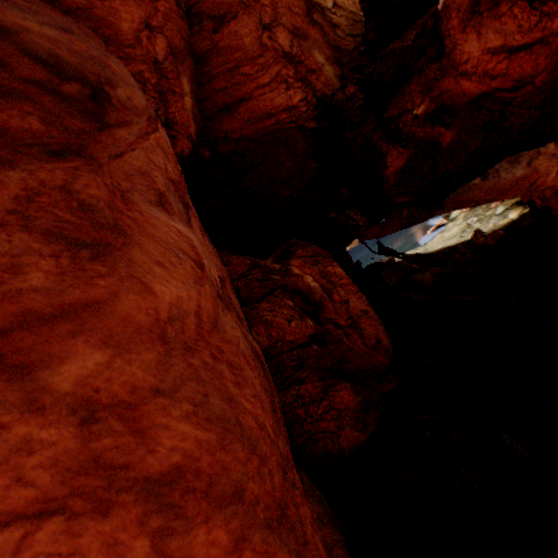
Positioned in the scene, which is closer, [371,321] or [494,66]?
[494,66]

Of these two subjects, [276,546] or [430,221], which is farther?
[430,221]

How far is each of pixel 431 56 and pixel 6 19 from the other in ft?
37.0

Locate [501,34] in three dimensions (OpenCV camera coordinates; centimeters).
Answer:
(592, -650, 1095)

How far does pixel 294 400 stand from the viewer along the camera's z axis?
13.5 meters

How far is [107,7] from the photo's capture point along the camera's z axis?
1379cm

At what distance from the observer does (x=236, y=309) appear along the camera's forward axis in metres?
12.3

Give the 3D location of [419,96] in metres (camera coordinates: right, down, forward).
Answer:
(4.27, -5.58, 12.71)

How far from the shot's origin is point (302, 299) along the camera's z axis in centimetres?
1541

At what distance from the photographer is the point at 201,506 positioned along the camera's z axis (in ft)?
21.6

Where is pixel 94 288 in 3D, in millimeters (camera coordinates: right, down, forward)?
(-2894, 115, 6873)

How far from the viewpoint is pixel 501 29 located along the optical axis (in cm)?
1090

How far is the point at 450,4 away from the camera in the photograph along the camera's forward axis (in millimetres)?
10637

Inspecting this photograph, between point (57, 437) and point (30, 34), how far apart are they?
8826mm

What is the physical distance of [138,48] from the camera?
1445 centimetres

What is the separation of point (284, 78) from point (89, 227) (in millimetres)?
12055

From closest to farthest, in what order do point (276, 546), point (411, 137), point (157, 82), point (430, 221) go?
point (276, 546), point (411, 137), point (157, 82), point (430, 221)

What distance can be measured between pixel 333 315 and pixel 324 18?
1308cm

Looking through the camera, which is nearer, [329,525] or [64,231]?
[64,231]

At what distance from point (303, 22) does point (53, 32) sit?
35.5 ft

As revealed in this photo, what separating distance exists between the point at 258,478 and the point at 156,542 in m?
1.82

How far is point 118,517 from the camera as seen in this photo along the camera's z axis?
241 inches

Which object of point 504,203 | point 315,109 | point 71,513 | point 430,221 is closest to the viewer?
point 71,513
